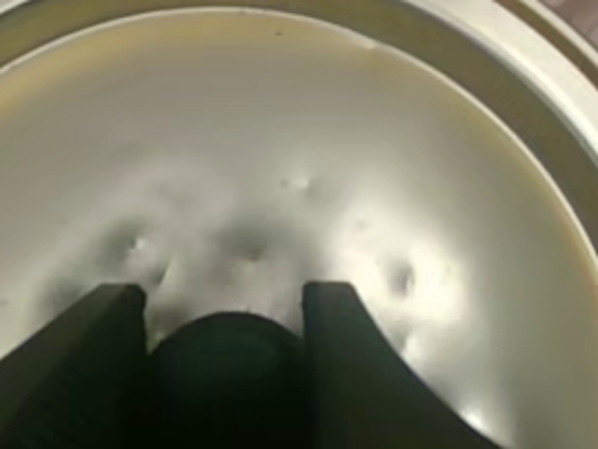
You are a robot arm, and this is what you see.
Please report the distance between the lens and the surface at (192, 432). Roughly is fine. Use a full sentence. From where the picture was taken, the surface at (192, 432) is about 12 cm away.
How far from the surface at (192, 432) is the surface at (261, 258)? Roughly is fine. Use a full sentence. Between the surface at (261, 258) and the surface at (192, 432), the distance is 3 cm.
The surface at (123, 65) is how far from the camera? Roughly is fine. Use a full sentence. The surface at (123, 65) has a depth from the camera of 15 cm.
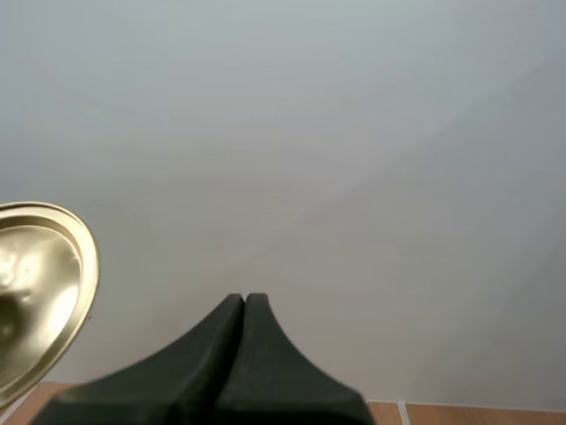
Please report the distance between the lens and the surface at (496, 392). Roughly is fine. Use a full sentence. From where the picture was taken, the surface at (496, 392) is about 52 cm away.
How far from the surface at (240, 97) is the surface at (296, 66)? Roughly is fine. Use a full sentence. Between the surface at (296, 66) and the surface at (240, 97), the distance is 7 cm.
The surface at (296, 66) is how far from the camera? Roughly is fine. Use a full sentence. The surface at (296, 66) has a depth from the camera of 35 cm.
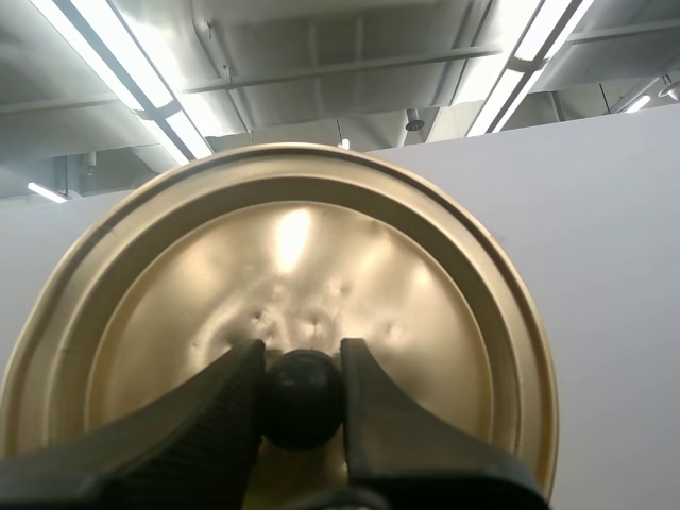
Please report the distance between the lens and the surface at (29, 186). Roughly is fine. Use a full sentence. From where the picture was taken, the surface at (29, 186) is about 184 cm away.
How far from the surface at (386, 131) is the surface at (29, 186)? Roughly is fine. Use a full sentence. Between the surface at (29, 186) and the surface at (386, 131), the distance is 164 cm.
The surface at (652, 135) is how far from the camera? Roughly is fine. Use a full sentence. The surface at (652, 135) has a depth from the camera of 46 cm.
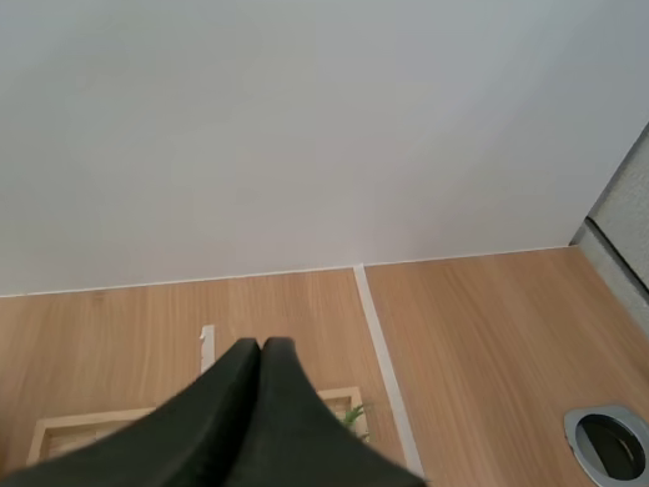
Please report the distance between the lens and the surface at (125, 212). Roughly is fine. Use a full sentence. From where the picture was taken, the surface at (125, 212) is about 43 cm away.
How far from the surface at (625, 354) is the surface at (125, 212)? Roughly is fine. Use a full sentence. Between the surface at (125, 212) and the surface at (625, 354), the distance is 50 cm.
The surface at (137, 105) is how far from the camera? Roughly is fine. Use a full sentence. The surface at (137, 105) has a depth from the camera of 35 cm.
